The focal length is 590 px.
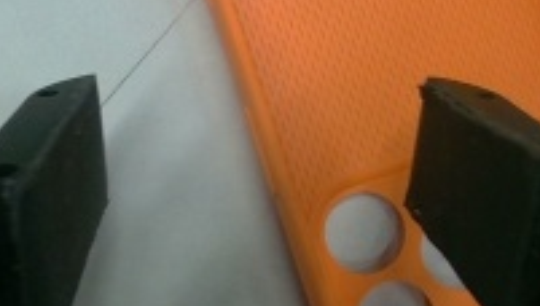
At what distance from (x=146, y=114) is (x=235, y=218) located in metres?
0.03

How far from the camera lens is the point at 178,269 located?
0.12 metres

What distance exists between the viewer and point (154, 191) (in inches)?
4.71

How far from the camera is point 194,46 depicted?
0.406 feet

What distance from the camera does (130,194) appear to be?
11.9 centimetres

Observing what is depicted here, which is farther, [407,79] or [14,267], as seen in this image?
[407,79]

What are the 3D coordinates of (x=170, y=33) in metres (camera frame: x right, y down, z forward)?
(-0.021, -0.025, 0.123)

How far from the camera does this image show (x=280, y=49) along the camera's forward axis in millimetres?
122

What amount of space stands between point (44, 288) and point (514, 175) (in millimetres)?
61

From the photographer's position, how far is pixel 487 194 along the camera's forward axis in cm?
8.1

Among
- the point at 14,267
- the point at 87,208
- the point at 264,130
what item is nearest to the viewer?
the point at 14,267

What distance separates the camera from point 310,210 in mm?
119

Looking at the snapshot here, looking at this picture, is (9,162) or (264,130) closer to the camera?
(9,162)

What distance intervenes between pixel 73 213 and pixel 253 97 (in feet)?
0.15

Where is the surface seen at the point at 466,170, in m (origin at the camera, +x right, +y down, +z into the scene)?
(0.028, 0.003, 0.086)

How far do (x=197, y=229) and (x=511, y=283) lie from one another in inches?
2.52

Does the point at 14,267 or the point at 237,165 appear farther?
the point at 237,165

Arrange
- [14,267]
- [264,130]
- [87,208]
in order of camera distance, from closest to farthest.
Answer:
[14,267] → [87,208] → [264,130]

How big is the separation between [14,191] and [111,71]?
0.06m

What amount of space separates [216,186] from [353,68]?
0.04 m

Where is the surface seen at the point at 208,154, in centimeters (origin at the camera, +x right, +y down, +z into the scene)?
(-1.3, 0.0, 12.2)

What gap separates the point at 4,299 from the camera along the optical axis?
0.07 metres

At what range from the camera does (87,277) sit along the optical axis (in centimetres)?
11.5
